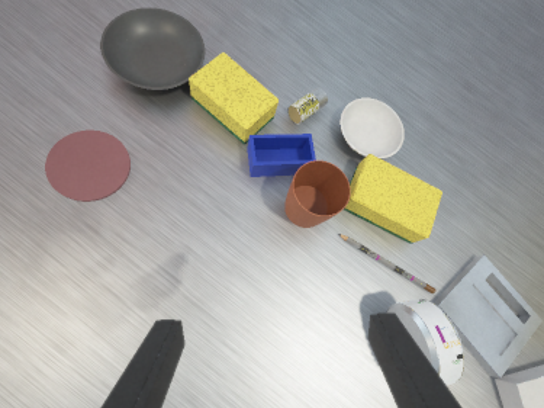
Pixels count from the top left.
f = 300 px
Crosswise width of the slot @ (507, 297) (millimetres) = 16
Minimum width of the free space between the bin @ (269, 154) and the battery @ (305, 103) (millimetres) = 29
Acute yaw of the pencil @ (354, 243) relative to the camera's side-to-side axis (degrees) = 30
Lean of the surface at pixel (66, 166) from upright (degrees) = 90
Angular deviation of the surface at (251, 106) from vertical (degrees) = 90
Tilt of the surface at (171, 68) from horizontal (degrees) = 1
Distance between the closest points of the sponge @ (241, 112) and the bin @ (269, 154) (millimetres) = 6
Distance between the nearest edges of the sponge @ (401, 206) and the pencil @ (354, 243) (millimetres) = 31
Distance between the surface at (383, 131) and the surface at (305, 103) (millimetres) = 122
